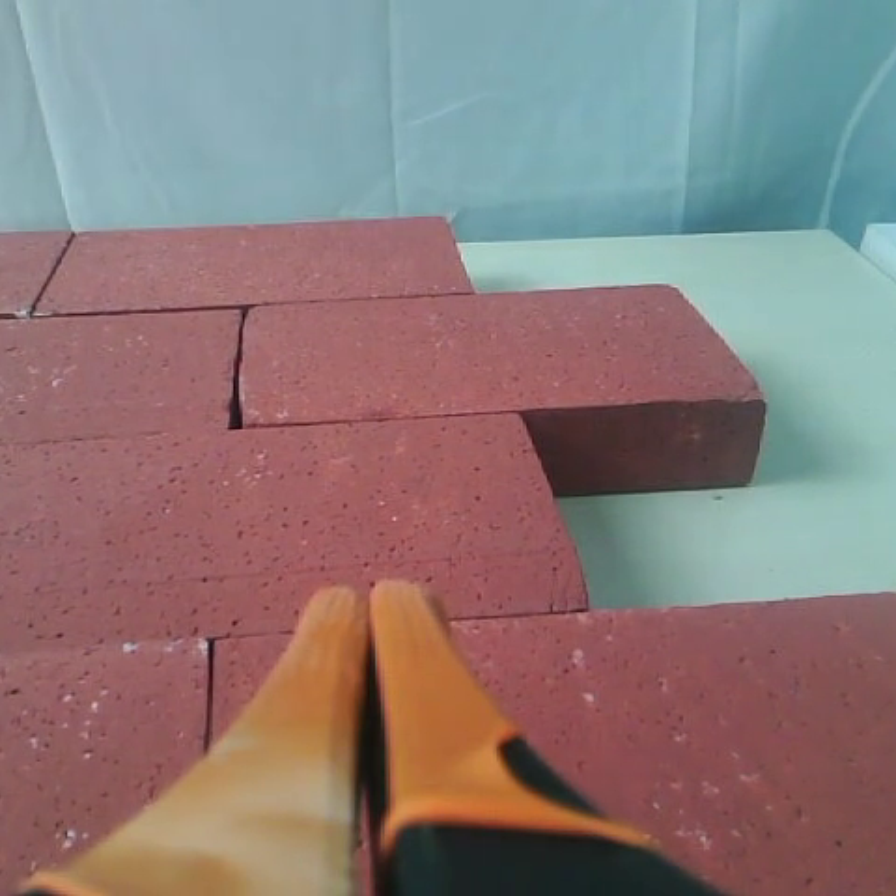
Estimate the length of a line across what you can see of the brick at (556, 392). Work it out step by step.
Real span ≈ 23.3 cm
Endpoints: (242, 405), (755, 384)
Span in pixels = sqrt((755 - 242)^2 + (405 - 384)^2) = 513 px
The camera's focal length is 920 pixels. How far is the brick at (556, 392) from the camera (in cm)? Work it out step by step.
Distance = focal length * real span / span in pixels = 920 * 23.3 / 513 = 41.8 cm
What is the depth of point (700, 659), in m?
0.288
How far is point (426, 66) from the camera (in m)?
0.650
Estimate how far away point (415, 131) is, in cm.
67.3
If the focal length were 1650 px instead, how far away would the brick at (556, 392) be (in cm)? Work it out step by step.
Distance = focal length * real span / span in pixels = 1650 * 23.3 / 513 = 74.9 cm
